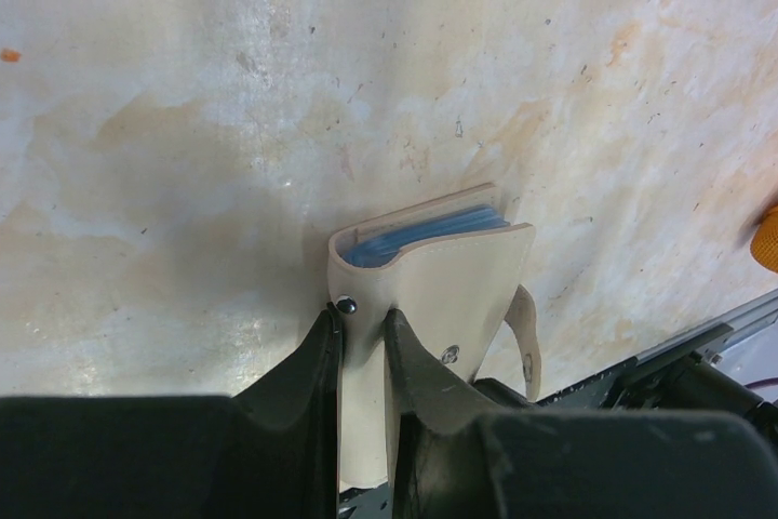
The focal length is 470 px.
How far does the hand need to go straight ahead to be even with the beige card holder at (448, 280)?
=> 1.2 cm
Gripper needs to go left or right to reach the beige card holder?
=> right
how far till the fingertips are even with the blue credit card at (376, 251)
=> 1.0 cm
